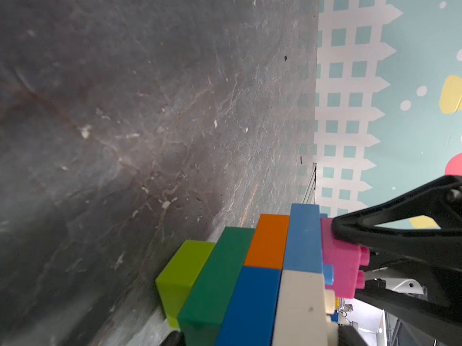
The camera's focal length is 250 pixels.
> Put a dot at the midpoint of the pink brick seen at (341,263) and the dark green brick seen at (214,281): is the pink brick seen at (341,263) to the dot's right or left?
right
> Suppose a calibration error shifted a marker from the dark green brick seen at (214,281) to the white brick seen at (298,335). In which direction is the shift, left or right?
right
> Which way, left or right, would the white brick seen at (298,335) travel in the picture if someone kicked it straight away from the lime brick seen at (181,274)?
right
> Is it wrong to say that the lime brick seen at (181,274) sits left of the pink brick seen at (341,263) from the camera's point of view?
no
